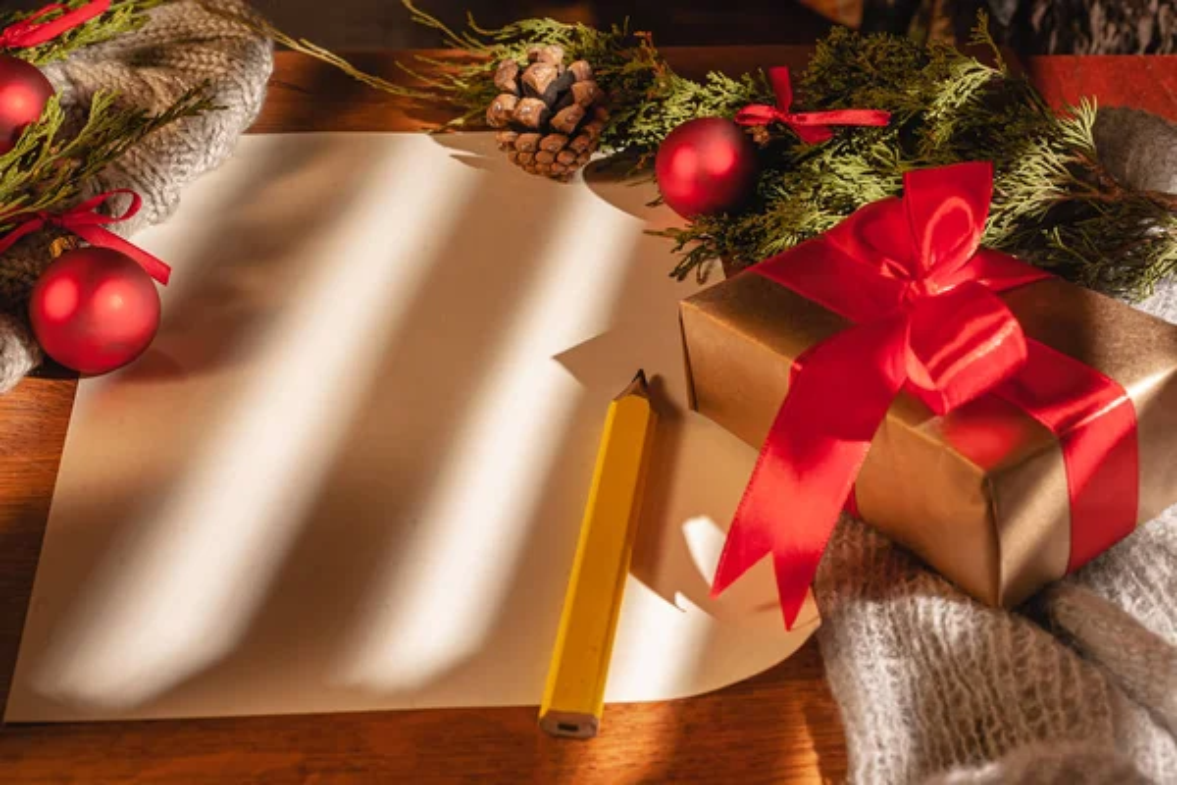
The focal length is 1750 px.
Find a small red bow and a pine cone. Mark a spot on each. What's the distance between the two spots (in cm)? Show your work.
Small red bow: at (805, 120), depth ~ 77.0 cm
Pine cone: at (548, 112), depth ~ 81.7 cm
Difference in the image plane ~ 11.4 cm
Depth difference = 81.7 - 77.0 = 4.7 cm
Total distance = sqrt(difference in the image plane**2 + depth difference**2) = sqrt(11.4**2 + 4.7**2) = 12.3 cm
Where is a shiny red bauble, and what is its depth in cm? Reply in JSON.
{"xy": [95, 311], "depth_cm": 71.0}
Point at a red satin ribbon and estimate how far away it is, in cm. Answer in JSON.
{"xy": [928, 360], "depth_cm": 61.3}
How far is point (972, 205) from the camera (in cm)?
65.3
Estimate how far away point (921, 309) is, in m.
0.641
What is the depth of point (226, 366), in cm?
74.1
